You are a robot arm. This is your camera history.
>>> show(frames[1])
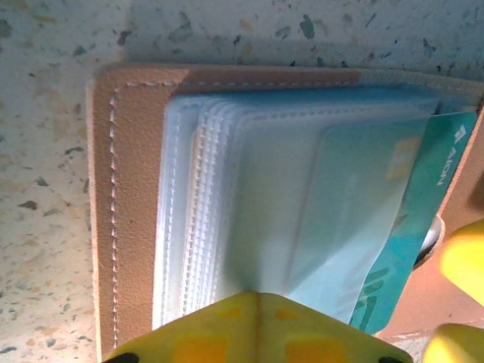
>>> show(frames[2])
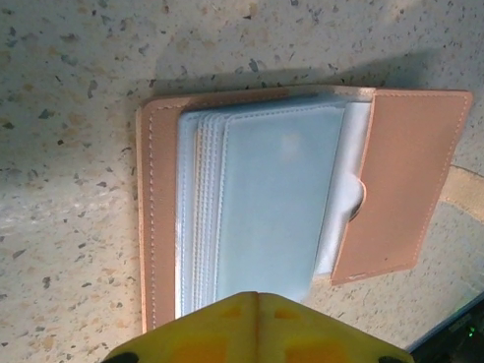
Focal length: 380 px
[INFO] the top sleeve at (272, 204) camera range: 0.143 metres.
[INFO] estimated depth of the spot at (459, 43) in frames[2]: 0.202 metres.
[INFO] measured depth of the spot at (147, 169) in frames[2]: 0.118 metres.
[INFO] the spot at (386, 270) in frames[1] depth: 0.114 metres.
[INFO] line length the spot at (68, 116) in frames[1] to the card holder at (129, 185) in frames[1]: 0.016 metres.
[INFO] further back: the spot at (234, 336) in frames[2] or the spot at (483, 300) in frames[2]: The spot at (483, 300) in frames[2].
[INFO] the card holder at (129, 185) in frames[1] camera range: 0.071 metres.
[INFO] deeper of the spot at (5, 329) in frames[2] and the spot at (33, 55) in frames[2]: The spot at (5, 329) in frames[2].
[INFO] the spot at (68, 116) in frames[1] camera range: 0.065 metres.
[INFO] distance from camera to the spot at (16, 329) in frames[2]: 0.122 metres.
